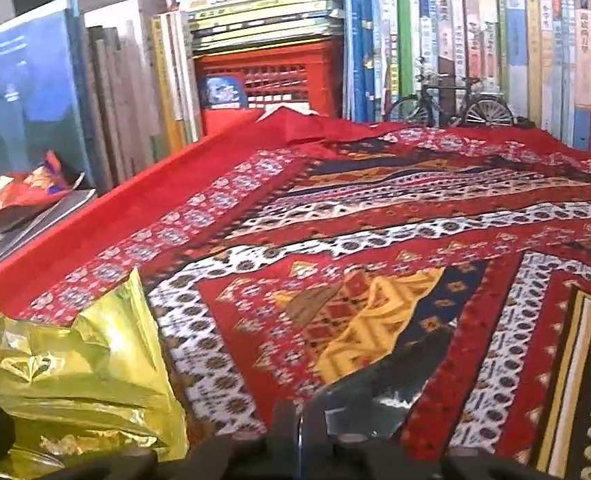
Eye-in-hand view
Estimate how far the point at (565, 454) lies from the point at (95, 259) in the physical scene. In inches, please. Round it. 15 inches
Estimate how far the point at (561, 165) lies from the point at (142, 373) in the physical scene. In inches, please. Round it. 21 inches
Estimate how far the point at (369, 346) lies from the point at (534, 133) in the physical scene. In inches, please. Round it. 17 inches
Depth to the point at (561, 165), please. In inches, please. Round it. 21 inches
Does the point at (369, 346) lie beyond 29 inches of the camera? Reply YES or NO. NO
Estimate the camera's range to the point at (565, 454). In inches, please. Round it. 9 inches
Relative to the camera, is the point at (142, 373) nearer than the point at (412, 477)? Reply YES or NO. NO
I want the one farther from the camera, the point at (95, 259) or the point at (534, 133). the point at (534, 133)
